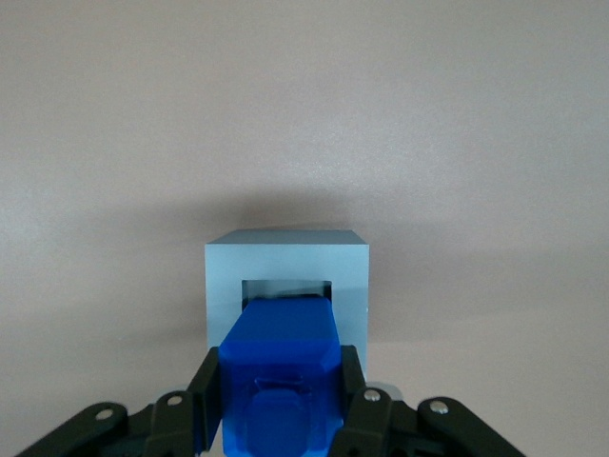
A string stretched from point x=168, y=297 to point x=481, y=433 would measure 0.251 metres.
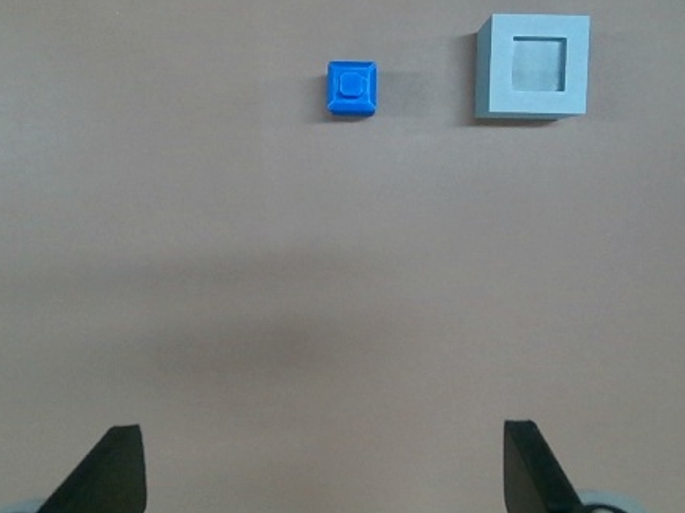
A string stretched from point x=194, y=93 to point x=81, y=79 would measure 0.122 metres.
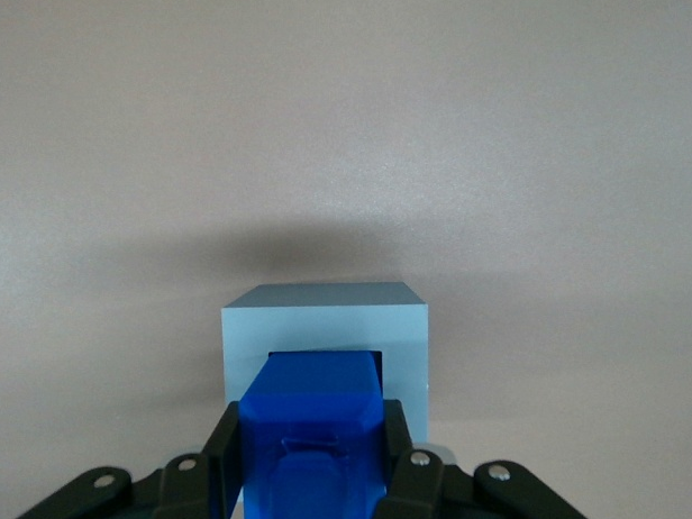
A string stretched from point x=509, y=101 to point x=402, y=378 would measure 0.180 metres.
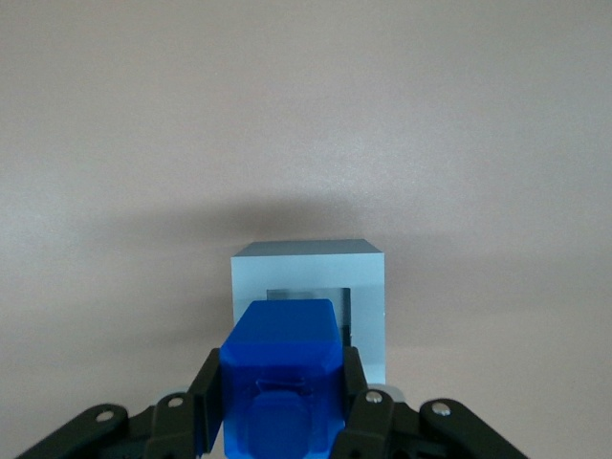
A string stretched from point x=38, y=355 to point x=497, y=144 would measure 0.417 metres.
